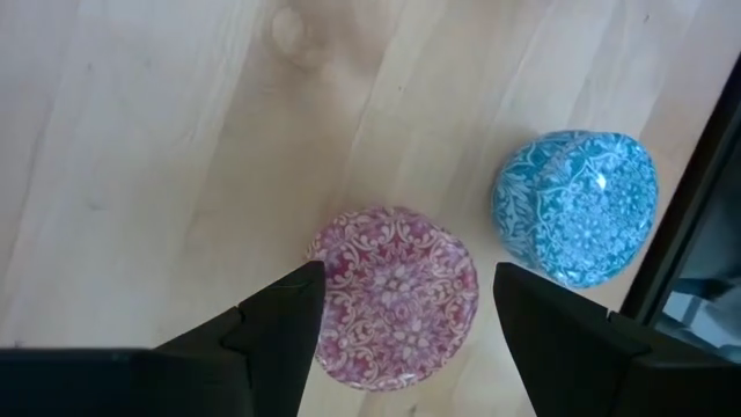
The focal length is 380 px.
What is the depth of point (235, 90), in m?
0.125
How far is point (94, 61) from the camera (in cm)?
11.1
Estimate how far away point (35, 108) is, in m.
0.109
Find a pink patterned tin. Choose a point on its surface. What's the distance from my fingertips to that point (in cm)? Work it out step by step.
Where the fingertips would meet: pixel (408, 278), depth ≈ 11.0 cm
Pink patterned tin: pixel (394, 294), depth ≈ 11.6 cm
Ahead = object depth - fingertip depth = 11.6 - 11.0 = 0.6 cm
Right of the fingertips ≈ -0.4 cm
Down from the fingertips ≈ 0.6 cm
Total distance = sqrt(ahead^2 + right^2 + down^2) = sqrt(0.6^2 + (-0.4)^2 + 0.6^2) = 0.9 cm
